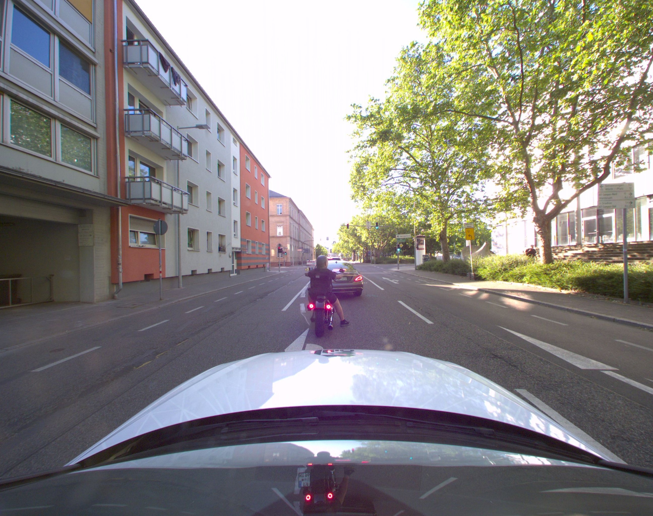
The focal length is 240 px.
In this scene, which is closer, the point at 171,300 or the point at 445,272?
the point at 171,300

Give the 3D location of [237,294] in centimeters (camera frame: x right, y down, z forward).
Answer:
(-429, 172, 1127)

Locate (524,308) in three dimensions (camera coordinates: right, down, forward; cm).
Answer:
(578, 152, 729)

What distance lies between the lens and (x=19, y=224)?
908cm

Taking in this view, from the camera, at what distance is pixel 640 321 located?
544cm

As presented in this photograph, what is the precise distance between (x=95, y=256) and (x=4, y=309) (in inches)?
106

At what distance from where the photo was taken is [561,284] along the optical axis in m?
9.56

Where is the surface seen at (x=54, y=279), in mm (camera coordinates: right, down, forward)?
(-10266, 836, 9055)

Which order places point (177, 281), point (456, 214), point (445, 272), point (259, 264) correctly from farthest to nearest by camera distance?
point (259, 264) > point (456, 214) > point (445, 272) > point (177, 281)

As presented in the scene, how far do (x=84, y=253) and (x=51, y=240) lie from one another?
1473 millimetres

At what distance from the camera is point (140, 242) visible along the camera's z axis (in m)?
11.3

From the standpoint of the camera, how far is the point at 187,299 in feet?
34.1

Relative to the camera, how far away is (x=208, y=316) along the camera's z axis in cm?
696

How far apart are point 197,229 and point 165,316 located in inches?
376

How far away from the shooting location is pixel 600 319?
239 inches

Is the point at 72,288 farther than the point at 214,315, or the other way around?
the point at 72,288

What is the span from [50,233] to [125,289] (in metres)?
3.10

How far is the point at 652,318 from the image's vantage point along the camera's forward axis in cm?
567

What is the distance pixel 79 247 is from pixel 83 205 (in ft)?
5.35

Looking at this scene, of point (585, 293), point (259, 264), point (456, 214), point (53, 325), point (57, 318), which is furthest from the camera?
point (259, 264)

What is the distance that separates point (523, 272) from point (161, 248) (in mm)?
17565

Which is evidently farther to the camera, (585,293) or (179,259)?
(179,259)

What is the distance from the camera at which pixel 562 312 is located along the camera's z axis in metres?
6.88
